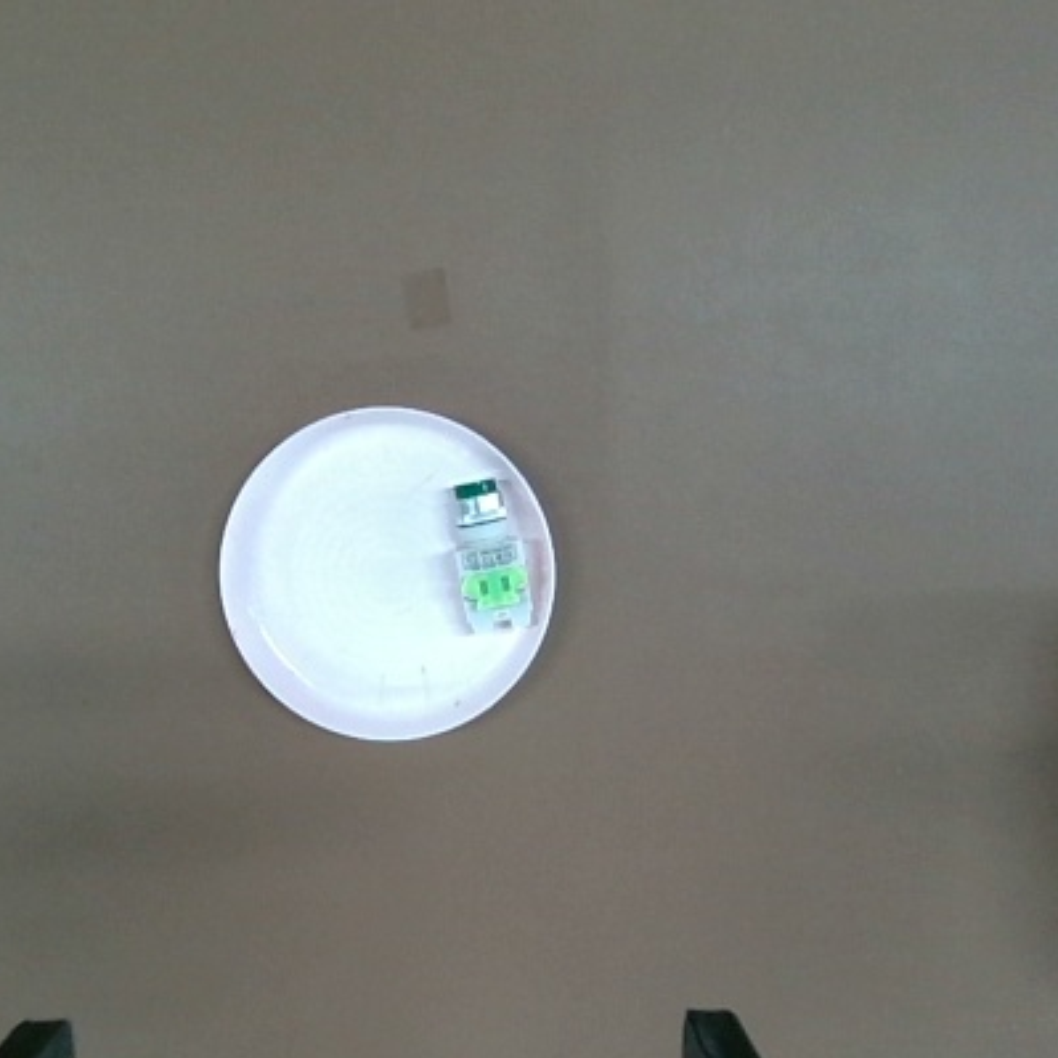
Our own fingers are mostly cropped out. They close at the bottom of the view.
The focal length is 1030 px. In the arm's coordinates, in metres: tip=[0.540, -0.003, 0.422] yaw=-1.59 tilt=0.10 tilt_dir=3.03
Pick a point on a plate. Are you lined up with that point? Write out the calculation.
Plate: at (340, 582)
Going straight down, the gripper lands at: (439, 613)
Error right in the picture: about -0.055 m
Error up in the picture: about 0.019 m
Picture right, in the arm's axes = (cos(yaw), sin(yaw)) = (cos(-1.59), sin(-1.59)) = (-0.019, -1.000)
Picture up, in the arm's axes = (-sin(yaw), cos(yaw)) = (1.000, -0.019)
Move = error right * picture right + error up * picture up = -0.055 * (-0.019, -1.000) + 0.019 * (1.000, -0.019) = (0.020, 0.055) m
Target = tip + move = (0.540, -0.003) + (0.020, 0.055) = (0.560, 0.052) m
Distance to move = sqrt(0.020^2 + 0.055^2) = 0.059 m
Lined up (within 0.02 m)? 0.059 >= 0.02, so no
